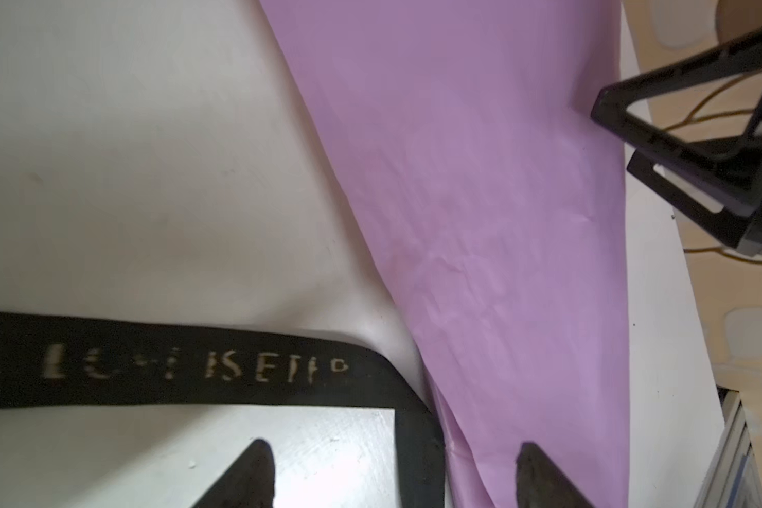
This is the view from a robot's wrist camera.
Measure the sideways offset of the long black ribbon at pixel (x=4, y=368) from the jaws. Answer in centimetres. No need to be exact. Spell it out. Left by eleven centimetres
